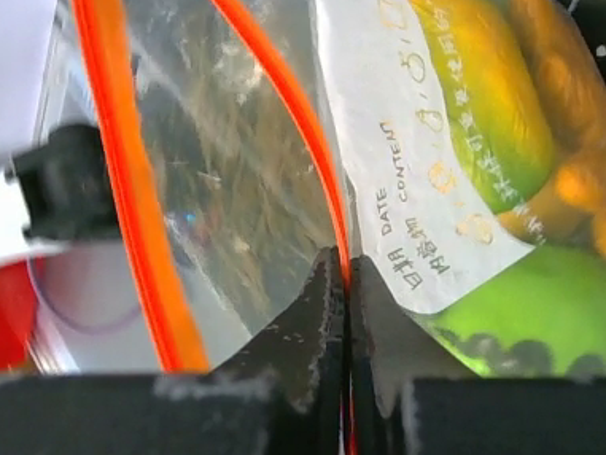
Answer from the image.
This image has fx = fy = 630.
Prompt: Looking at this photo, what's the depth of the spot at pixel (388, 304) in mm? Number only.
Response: 108

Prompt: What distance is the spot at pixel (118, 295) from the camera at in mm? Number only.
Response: 738

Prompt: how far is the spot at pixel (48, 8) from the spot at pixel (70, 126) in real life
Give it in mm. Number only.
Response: 328

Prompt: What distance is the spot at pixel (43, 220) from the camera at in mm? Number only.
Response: 458

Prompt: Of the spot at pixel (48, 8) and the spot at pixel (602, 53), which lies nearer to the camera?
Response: spot at pixel (602, 53)

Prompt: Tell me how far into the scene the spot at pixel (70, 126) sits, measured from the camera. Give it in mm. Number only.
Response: 461

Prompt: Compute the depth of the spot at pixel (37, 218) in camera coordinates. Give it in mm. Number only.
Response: 458

